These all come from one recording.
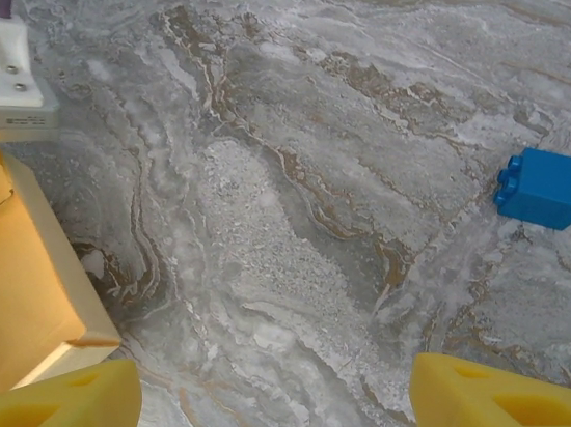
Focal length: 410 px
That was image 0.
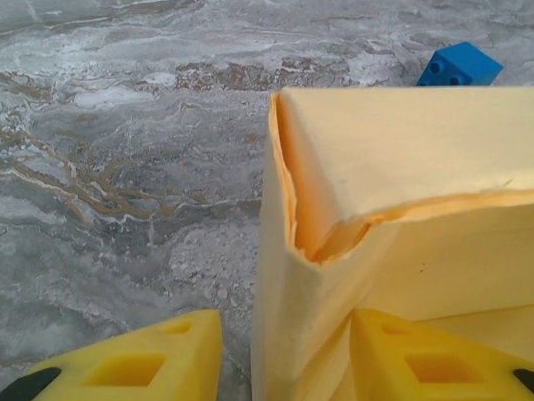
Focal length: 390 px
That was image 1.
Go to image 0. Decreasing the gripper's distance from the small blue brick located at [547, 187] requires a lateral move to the right.
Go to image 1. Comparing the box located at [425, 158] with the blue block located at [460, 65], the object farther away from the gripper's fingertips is the blue block.
